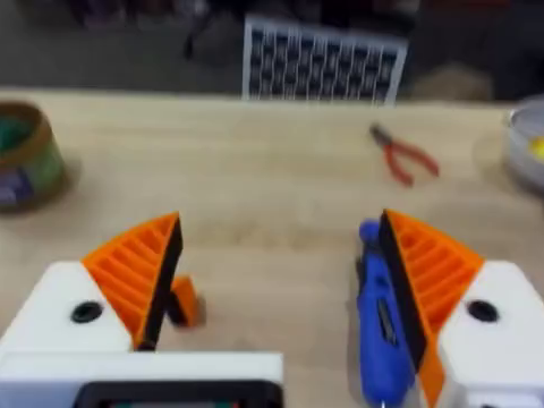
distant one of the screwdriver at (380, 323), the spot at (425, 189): the spot at (425, 189)
